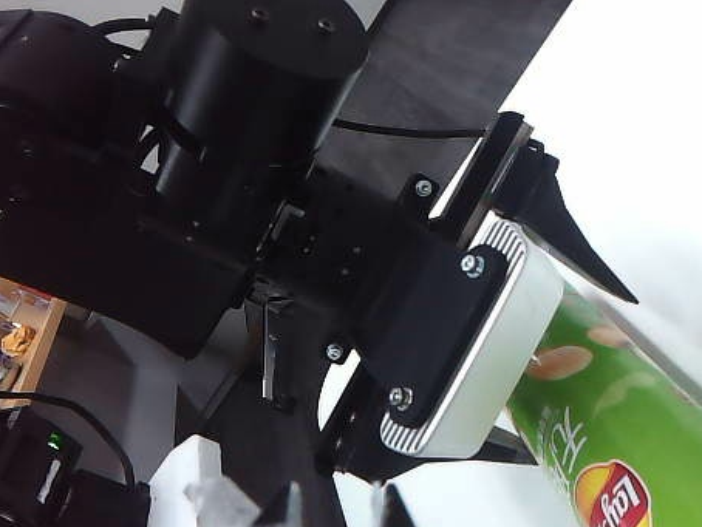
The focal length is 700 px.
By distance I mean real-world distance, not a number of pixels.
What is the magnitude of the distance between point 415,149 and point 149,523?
1.985 meters

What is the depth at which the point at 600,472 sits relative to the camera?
0.235 metres

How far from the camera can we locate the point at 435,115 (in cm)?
243.2

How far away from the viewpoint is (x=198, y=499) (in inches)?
21.14

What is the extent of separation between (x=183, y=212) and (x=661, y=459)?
18.0cm

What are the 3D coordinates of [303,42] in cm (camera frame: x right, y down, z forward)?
(-1.5, -7.0, 21.9)

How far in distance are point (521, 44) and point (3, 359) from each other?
181.4 cm

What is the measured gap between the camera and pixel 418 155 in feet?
7.840

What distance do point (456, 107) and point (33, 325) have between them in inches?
58.47

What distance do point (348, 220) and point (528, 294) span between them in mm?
86

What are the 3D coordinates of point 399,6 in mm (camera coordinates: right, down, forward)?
(237, -1257, 3370)

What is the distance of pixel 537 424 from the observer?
10.68 inches

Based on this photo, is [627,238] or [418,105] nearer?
[627,238]

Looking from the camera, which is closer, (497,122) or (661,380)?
(661,380)

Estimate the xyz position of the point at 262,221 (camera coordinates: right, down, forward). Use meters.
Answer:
(-0.032, -0.015, 0.258)

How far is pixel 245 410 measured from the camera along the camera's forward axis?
101.86 inches

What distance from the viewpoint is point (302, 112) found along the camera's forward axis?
22.5 centimetres

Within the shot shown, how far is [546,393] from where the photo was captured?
270 mm

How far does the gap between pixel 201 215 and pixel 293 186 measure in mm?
34

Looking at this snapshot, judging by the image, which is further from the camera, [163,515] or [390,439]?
[163,515]

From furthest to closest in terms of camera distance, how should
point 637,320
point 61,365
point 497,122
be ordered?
point 61,365 → point 637,320 → point 497,122

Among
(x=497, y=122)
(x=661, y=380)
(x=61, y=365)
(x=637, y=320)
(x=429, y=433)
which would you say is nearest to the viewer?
(x=429, y=433)

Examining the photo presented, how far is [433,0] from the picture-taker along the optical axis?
2990 millimetres
